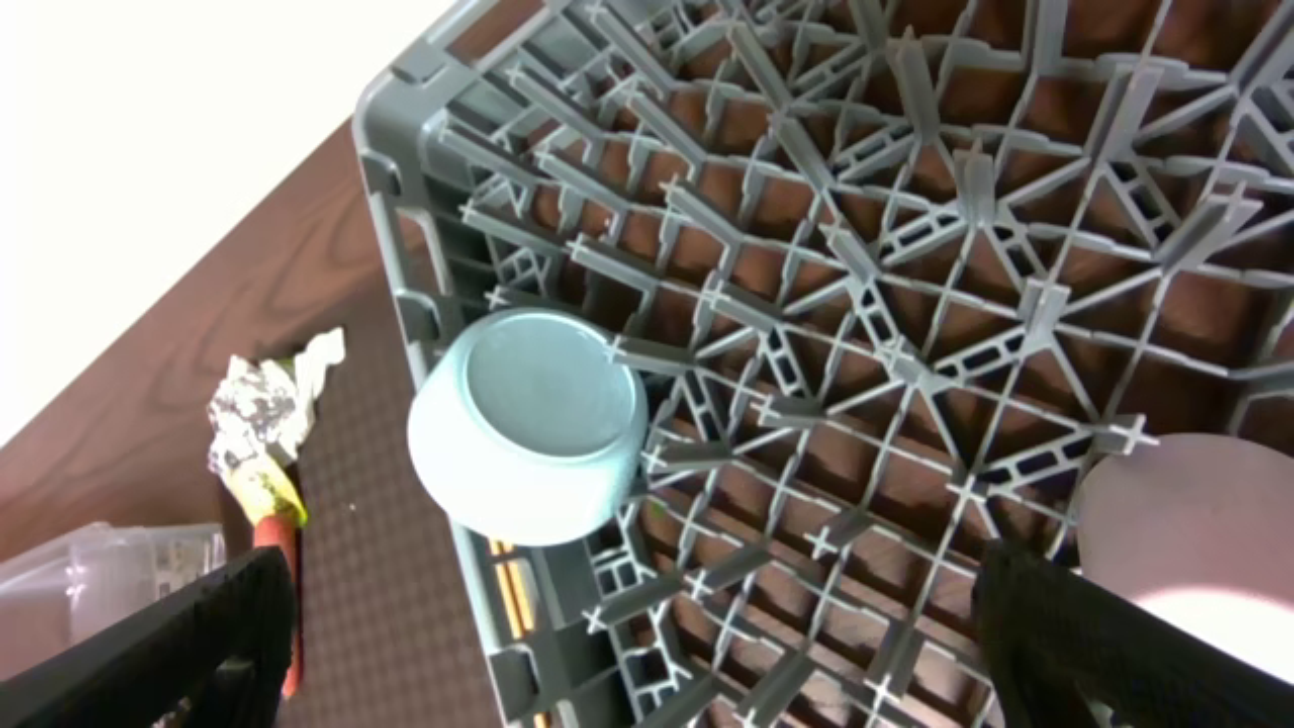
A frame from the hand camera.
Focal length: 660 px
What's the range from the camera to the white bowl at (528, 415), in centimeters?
28.8 cm.
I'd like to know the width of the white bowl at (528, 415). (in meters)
0.103 m.
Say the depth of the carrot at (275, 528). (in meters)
0.510 m.
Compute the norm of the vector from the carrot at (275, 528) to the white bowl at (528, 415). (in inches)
13.4 in.
